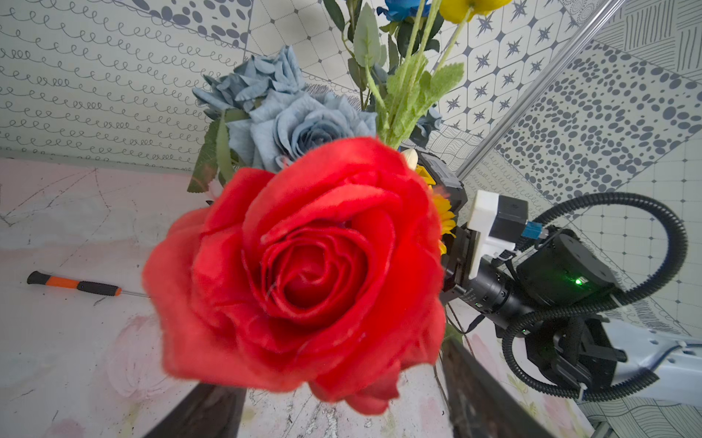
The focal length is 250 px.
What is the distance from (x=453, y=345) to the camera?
0.292 ft

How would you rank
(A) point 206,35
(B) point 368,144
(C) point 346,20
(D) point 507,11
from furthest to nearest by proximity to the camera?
(D) point 507,11, (A) point 206,35, (C) point 346,20, (B) point 368,144

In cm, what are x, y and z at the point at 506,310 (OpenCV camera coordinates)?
(17.8, 9.8, 28.9)

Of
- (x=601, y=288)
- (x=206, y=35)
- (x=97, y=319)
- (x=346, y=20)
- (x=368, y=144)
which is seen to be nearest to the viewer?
(x=368, y=144)

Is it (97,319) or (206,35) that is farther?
(206,35)

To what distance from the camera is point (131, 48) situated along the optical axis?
37.9 centimetres

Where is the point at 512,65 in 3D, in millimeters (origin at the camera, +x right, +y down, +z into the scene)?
(446, -397, 683)

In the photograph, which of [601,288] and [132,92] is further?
[132,92]

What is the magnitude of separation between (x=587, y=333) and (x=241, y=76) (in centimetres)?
41.5

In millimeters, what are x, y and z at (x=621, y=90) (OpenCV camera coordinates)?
(671, -299, 619)

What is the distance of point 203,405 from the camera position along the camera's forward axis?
0.218 ft

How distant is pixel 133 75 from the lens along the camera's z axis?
40.3 centimetres

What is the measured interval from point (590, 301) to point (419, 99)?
259 mm

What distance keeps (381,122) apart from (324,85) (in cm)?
39.1

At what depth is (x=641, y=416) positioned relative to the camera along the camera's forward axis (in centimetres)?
59.6

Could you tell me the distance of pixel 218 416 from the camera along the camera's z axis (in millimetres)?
74

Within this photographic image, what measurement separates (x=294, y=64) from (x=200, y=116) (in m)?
0.397

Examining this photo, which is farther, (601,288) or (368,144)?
(601,288)

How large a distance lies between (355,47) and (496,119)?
0.733 meters

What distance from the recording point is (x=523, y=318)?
0.926 feet

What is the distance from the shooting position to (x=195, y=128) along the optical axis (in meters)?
0.498

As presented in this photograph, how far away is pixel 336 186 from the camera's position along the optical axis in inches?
2.52

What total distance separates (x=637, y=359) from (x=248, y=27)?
2.197 feet
